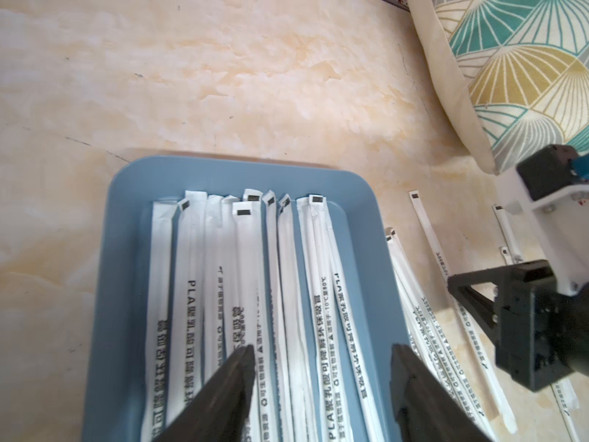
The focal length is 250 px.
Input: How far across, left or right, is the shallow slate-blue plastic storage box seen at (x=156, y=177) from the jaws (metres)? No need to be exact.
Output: For the shallow slate-blue plastic storage box seen at (x=156, y=177): 0.11 metres to the left.
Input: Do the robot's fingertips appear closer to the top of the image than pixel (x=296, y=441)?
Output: Yes.
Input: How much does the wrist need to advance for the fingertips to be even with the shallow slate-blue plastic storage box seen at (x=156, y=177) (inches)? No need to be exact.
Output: About 4 inches along the axis.
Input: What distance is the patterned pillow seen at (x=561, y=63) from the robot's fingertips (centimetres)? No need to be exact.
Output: I'd put it at 34 centimetres.
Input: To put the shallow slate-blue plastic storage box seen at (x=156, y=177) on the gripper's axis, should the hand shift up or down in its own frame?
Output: For pointing at the shallow slate-blue plastic storage box seen at (x=156, y=177), the required vertical shift in the gripper's frame is up.
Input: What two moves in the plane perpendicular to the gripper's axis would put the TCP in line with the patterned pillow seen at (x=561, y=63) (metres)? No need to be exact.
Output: To line the gripper up with the patterned pillow seen at (x=561, y=63) in its own frame, it should move 0.24 metres to the right and 0.11 metres up.
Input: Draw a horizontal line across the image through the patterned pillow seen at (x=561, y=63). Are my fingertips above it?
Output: No.
